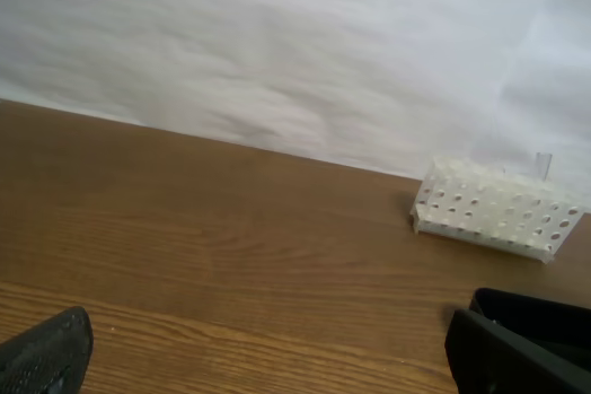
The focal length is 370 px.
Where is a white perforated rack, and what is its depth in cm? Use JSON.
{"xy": [497, 210], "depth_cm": 45.3}
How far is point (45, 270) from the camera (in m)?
0.330
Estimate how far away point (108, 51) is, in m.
0.583
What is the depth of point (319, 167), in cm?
61.9
